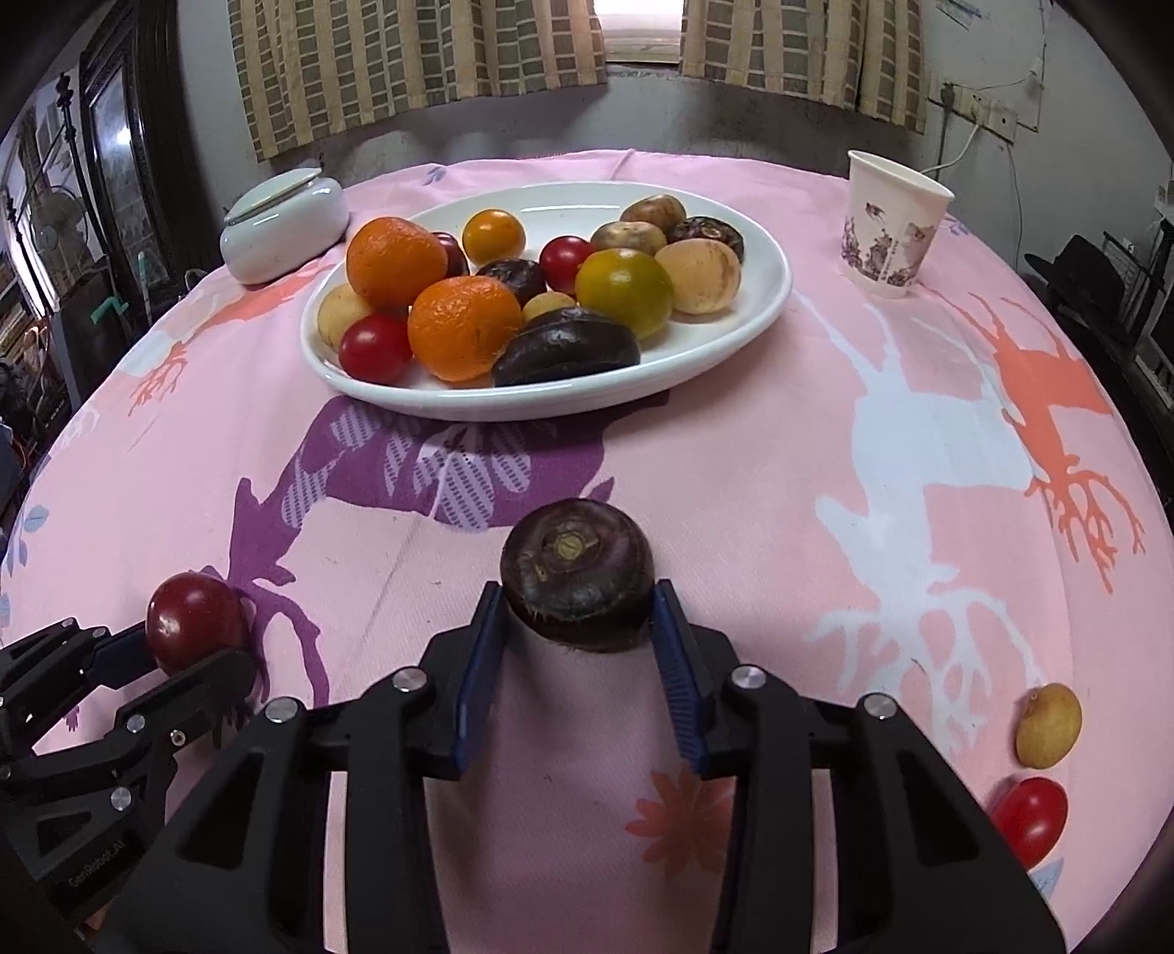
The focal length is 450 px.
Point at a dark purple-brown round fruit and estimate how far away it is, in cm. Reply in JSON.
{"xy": [577, 573], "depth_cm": 11.0}
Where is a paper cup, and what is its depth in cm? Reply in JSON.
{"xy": [894, 221], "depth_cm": 18.1}
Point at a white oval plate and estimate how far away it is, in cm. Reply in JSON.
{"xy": [761, 310], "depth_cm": 16.2}
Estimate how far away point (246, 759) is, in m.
0.050
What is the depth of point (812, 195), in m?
0.322
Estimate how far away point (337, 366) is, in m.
0.167
